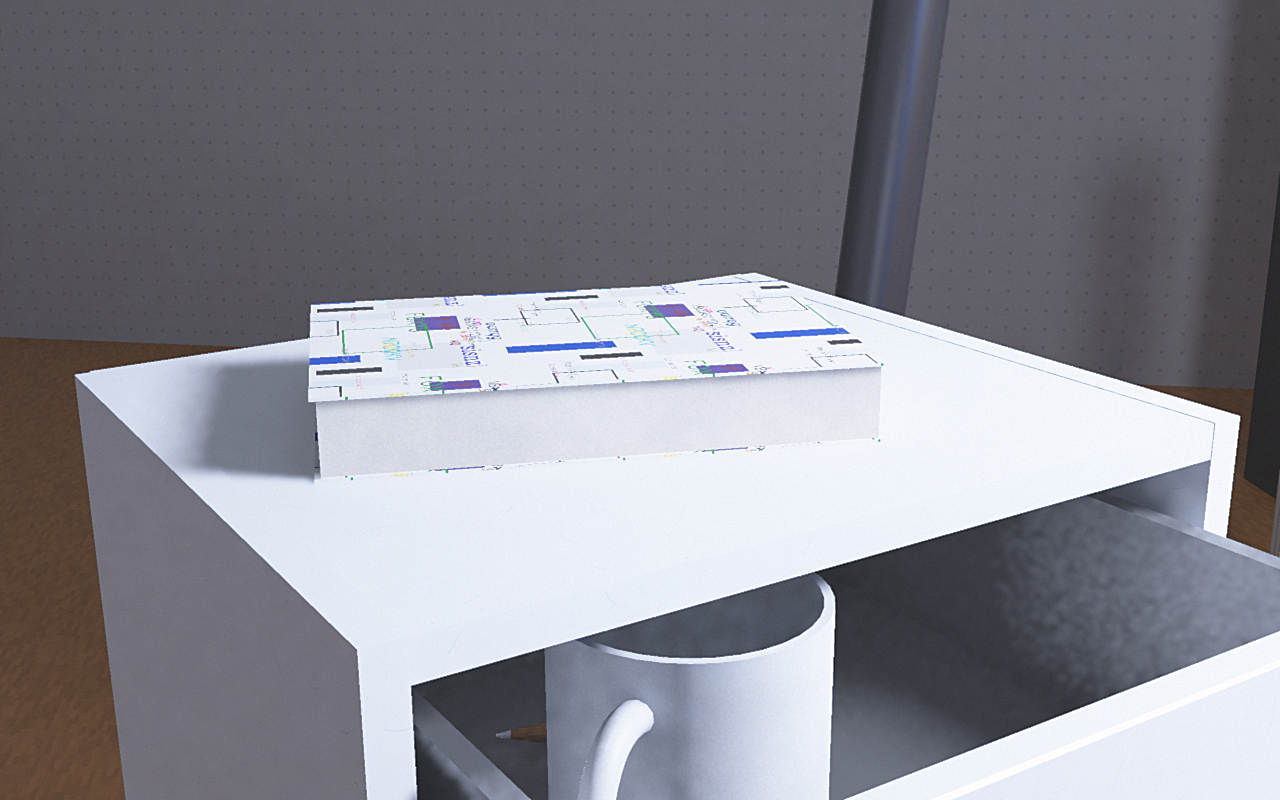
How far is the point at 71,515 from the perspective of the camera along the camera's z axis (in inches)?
133.69

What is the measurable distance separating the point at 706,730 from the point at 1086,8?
13.107 ft

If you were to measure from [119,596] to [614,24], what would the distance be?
12.741 feet

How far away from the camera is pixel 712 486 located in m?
0.457

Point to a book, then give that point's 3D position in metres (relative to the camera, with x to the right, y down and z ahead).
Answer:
[582, 379], at (-0.018, -0.006, 0.472)

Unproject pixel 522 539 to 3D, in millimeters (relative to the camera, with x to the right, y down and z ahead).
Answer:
(-32, 38, 418)

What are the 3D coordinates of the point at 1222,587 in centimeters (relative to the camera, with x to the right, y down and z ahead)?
(19.2, 6.2, 50.0)

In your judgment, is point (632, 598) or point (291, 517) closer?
point (632, 598)

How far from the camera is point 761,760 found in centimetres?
41.9

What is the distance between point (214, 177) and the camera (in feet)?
15.184

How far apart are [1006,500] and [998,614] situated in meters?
0.142

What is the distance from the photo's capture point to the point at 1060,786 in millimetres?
340

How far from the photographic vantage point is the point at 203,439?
1.649 ft

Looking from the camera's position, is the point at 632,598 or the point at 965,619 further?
the point at 965,619

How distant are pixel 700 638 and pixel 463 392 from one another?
4.43 inches

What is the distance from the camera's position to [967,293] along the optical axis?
433.3 centimetres

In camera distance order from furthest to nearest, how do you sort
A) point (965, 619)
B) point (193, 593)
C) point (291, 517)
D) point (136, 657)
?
point (965, 619) → point (136, 657) → point (193, 593) → point (291, 517)

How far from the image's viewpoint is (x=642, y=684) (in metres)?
0.410
